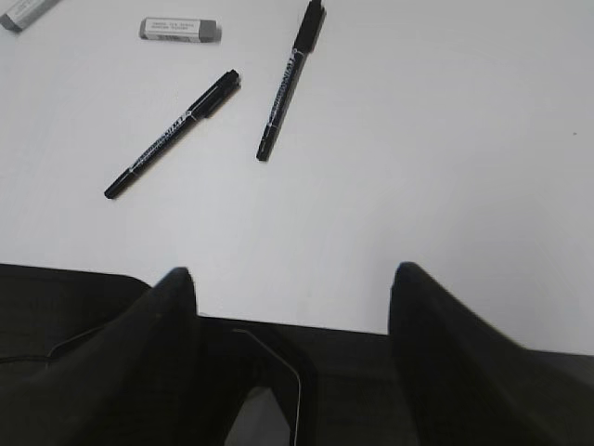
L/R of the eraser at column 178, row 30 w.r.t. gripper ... left
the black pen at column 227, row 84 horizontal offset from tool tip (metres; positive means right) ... -0.046
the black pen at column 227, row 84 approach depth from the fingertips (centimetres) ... 26.3
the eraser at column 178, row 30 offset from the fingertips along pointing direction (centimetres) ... 29.1
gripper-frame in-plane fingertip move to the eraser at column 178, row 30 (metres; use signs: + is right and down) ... [-0.086, -0.050]
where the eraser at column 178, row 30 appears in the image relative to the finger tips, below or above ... above
